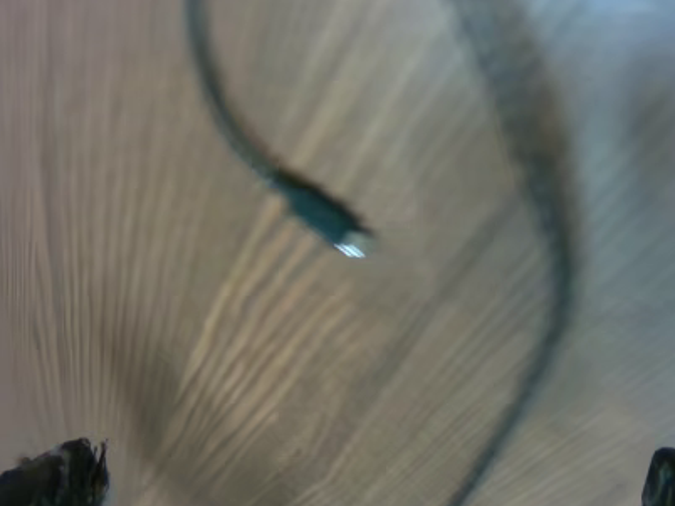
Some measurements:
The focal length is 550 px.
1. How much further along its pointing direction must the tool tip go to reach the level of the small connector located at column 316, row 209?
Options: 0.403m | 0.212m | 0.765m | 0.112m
0.112m
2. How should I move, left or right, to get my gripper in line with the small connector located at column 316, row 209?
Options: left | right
left
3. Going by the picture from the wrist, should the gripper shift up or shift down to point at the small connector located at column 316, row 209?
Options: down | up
up
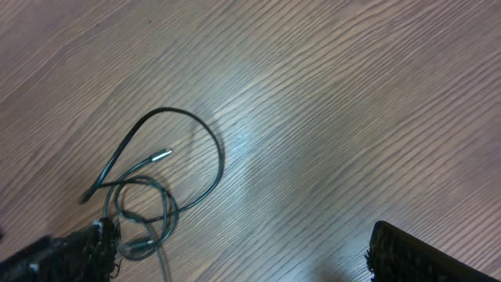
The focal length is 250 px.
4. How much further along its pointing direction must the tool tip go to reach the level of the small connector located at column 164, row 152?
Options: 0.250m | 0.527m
0.250m
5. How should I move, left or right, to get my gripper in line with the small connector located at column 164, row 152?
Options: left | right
left
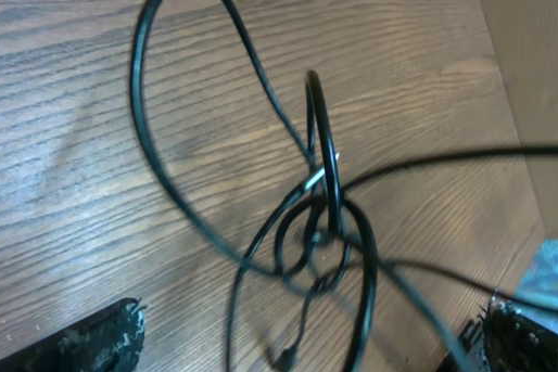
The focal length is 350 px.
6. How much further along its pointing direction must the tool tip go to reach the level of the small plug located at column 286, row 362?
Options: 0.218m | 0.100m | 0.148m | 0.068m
0.148m
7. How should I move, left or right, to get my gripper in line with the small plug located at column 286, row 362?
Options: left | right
left
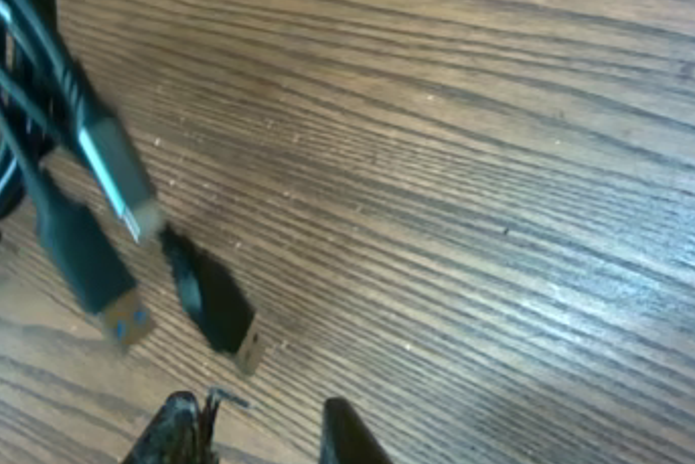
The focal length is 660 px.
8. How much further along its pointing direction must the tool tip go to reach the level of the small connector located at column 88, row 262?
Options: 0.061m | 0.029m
0.061m
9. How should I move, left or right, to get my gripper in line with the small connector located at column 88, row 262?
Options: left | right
left
